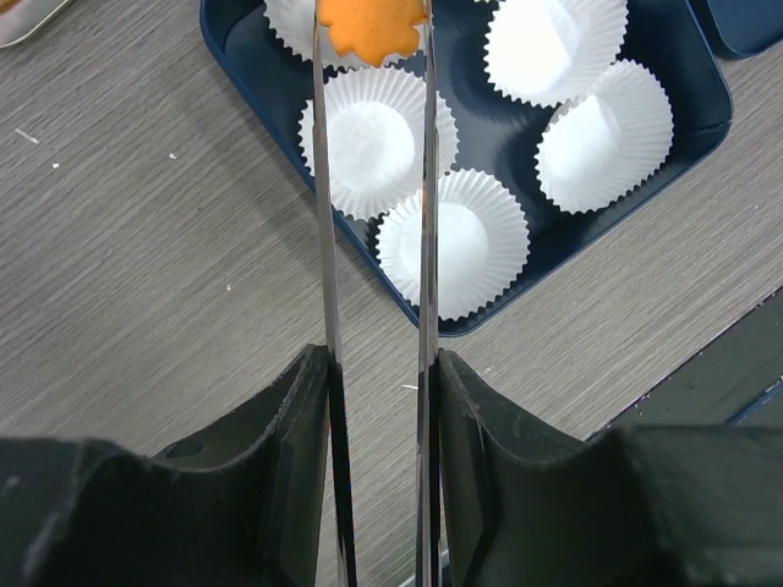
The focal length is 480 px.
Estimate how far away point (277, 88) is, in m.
0.242
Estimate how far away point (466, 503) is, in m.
0.082
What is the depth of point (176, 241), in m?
0.250
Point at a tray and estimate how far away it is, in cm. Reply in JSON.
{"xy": [502, 129], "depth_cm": 26.5}
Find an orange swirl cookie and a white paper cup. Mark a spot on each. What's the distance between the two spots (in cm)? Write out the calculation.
Orange swirl cookie: pixel (373, 29), depth ≈ 18.2 cm
White paper cup: pixel (551, 48), depth ≈ 24.1 cm
Difference across the image ≈ 9.1 cm
Depth difference = 24.1 - 18.2 = 5.9 cm
Distance = sqrt(difference across the image^2 + depth difference^2) = sqrt(9.1^2 + 5.9^2) = 10.8 cm
